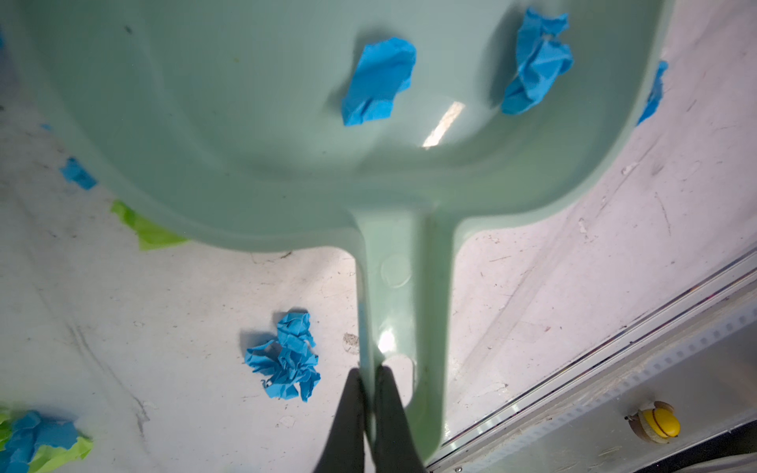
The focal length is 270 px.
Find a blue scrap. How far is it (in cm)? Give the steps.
Location: (387, 60)
Endpoints: (354, 74), (398, 92)
Apparent span = √((398 − 354)² + (92 − 74)²) = 48 px
Actual span ≈ 1.5 cm
Depth = focal length × actual span / apparent span = 270 × 1.5 / 48 = 8.4 cm
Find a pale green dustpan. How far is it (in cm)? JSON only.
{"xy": [187, 94], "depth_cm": 8.2}
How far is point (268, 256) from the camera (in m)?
0.127
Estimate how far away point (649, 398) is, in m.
0.315
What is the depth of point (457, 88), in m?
0.098
